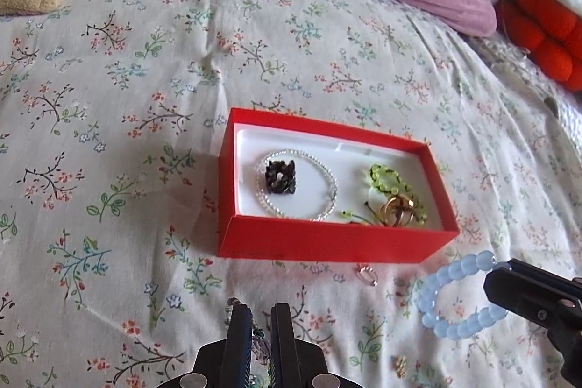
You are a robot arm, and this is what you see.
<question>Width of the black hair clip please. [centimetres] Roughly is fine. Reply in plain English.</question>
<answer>To fit around the black hair clip, the fingers should spread 2cm.</answer>
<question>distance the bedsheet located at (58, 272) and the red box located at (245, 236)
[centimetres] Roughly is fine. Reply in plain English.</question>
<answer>The Euclidean distance from the bedsheet located at (58, 272) to the red box located at (245, 236) measures 13cm.</answer>
